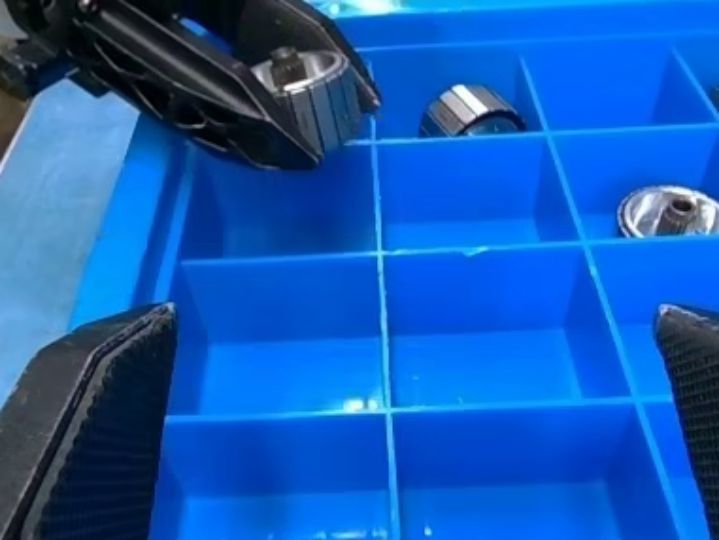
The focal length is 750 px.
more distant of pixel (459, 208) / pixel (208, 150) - pixel (459, 208)
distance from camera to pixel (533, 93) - 237 millimeters
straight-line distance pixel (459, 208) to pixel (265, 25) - 81 millimeters
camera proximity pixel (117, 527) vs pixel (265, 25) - pixel (117, 527)
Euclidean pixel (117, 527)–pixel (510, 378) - 141 millimeters
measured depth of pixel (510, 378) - 201 millimeters
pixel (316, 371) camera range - 205 millimeters
